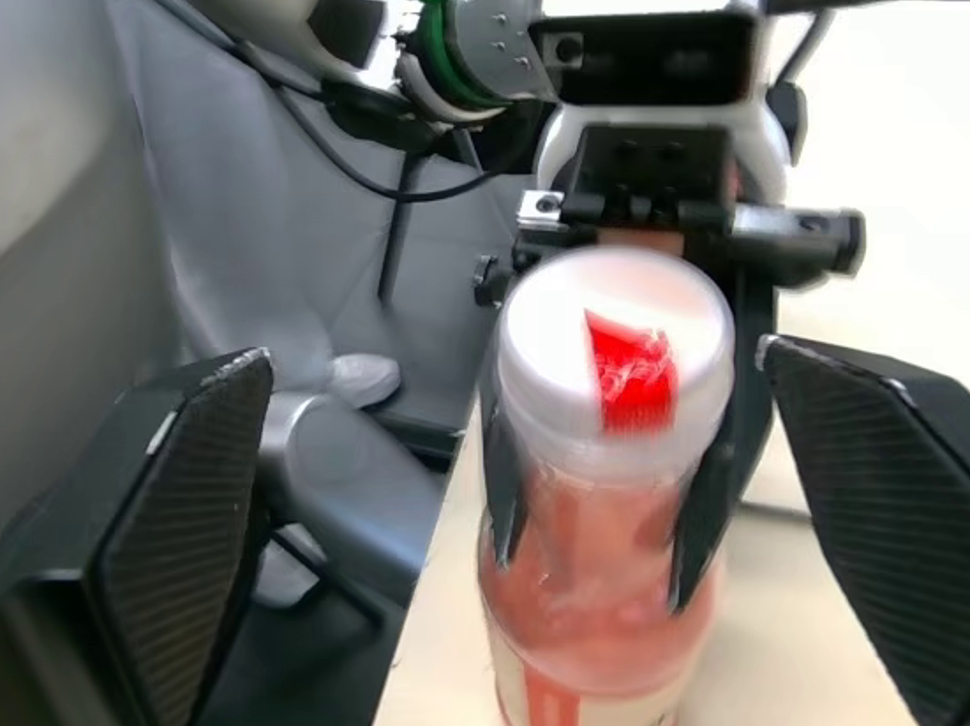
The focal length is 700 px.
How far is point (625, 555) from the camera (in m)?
0.13
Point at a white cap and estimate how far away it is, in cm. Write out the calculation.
Location: (642, 291)
Edges: (498, 363), (732, 363)
Span in pixels = 732 - 498 = 234 px
True span ≈ 3.5 cm
Depth = focal length · true span / span in pixels = 700 · 3.5 / 234 = 10.5 cm
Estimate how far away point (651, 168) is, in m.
0.16
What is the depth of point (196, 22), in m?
0.34
